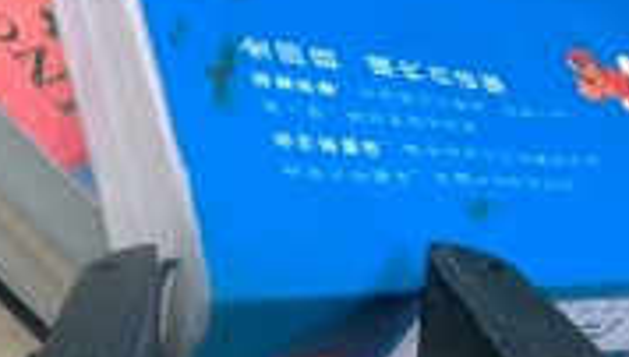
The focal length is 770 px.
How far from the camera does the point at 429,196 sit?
0.11 meters

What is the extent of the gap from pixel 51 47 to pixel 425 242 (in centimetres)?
9.2

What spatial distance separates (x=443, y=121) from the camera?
13.5 centimetres

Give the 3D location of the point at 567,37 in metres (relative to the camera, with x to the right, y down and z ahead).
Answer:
(0.056, -0.031, 0.184)

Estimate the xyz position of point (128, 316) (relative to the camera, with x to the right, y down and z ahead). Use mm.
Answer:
(-19, 14, 77)

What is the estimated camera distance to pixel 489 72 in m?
0.16

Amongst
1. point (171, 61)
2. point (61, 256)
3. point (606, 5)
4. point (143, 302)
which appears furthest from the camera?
point (606, 5)

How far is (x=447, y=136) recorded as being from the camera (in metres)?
0.13

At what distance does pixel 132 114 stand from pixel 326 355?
0.04 m

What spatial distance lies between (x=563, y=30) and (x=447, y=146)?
72 mm

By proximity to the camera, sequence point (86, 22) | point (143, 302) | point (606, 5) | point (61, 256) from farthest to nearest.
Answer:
point (606, 5) > point (61, 256) > point (86, 22) > point (143, 302)

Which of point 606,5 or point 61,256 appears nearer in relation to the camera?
point 61,256

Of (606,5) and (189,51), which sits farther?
(606,5)

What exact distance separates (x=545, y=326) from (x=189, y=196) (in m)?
0.04

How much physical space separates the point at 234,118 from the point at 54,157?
1.90 inches

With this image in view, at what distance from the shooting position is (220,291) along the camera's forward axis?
0.09 m

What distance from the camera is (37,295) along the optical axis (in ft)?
0.60

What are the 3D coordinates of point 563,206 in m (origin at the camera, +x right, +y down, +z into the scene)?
(0.044, 0.005, 0.144)

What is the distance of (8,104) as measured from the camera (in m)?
0.14

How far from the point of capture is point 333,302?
94 mm

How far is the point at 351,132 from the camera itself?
0.12m

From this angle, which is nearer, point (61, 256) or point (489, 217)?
point (489, 217)

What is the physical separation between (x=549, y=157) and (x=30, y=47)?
0.340 ft
